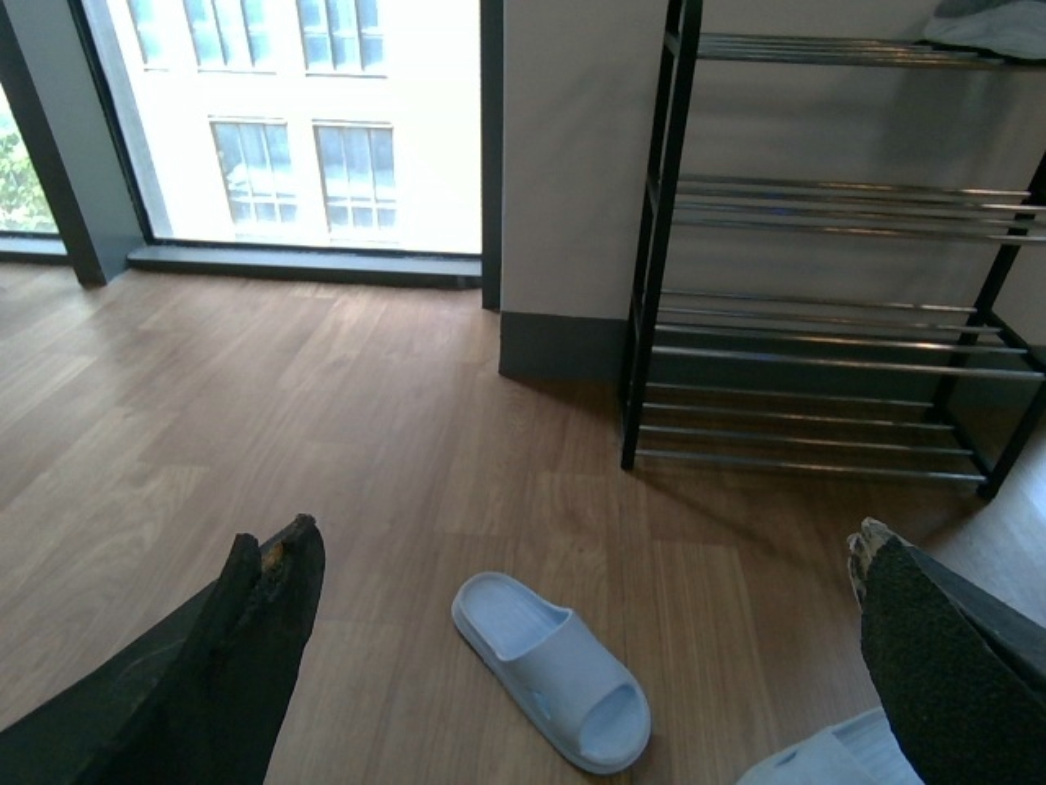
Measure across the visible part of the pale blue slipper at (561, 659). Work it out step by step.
Actual span ≈ 9.0 cm
Endpoints: (517, 701), (590, 634)
Span in pixels = √((590 - 517)² + (701 - 634)²) = 99 px
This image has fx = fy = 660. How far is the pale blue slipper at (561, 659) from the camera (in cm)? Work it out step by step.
Depth = focal length × actual span / span in pixels = 660 × 9.0 / 99 = 60.0 cm
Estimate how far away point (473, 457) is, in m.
0.908
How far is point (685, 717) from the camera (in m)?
0.602
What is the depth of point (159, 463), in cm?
89.3
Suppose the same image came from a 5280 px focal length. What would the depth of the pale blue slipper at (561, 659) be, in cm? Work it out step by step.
Depth = focal length × actual span / span in pixels = 5280 × 9.0 / 99 = 480.0 cm
